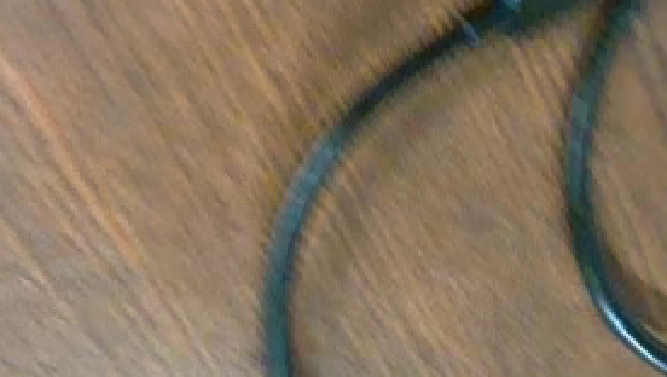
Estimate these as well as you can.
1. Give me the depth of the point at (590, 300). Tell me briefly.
In this image, the depth of the point at (590, 300) is roughly 16.8 cm.
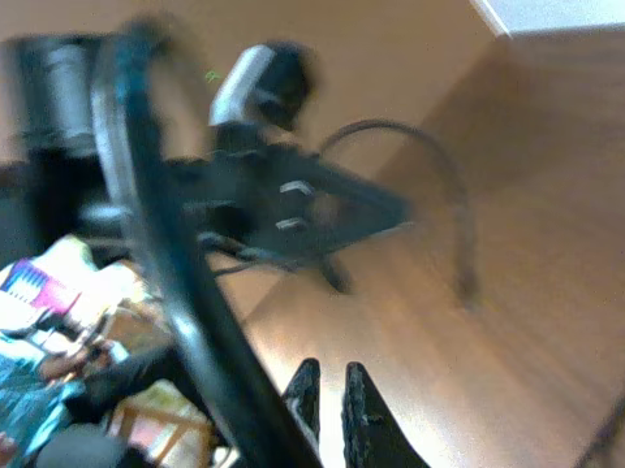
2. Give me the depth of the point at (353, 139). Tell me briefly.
In this image, the depth of the point at (353, 139) is roughly 82.7 cm.
